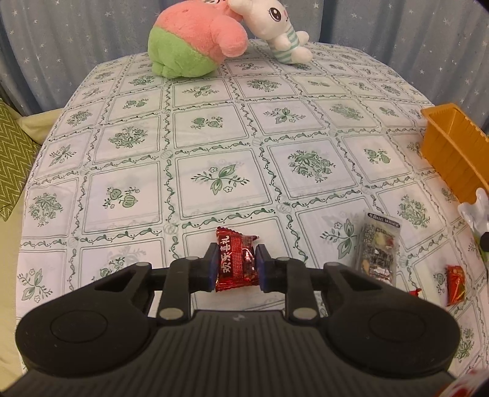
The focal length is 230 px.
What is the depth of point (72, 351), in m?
0.035
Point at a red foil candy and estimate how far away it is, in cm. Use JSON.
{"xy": [235, 260], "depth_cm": 15.1}
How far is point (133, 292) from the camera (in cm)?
6.9
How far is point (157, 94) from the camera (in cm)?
31.6
